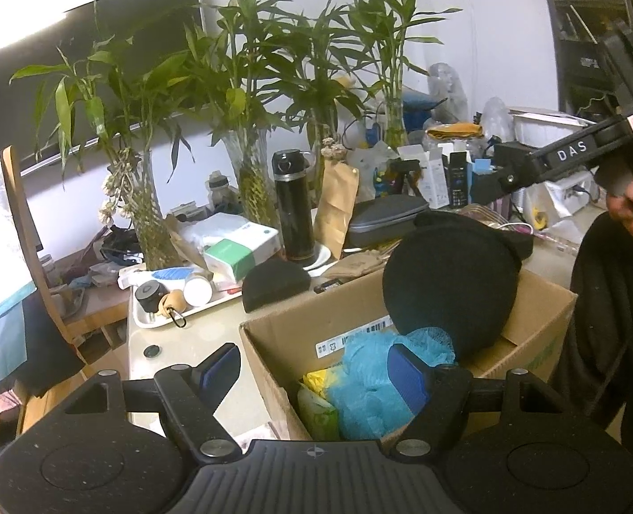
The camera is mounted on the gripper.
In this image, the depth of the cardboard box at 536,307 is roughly 27.2 cm.
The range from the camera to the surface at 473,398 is 8.8 cm.
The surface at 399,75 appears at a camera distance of 82.5 cm.
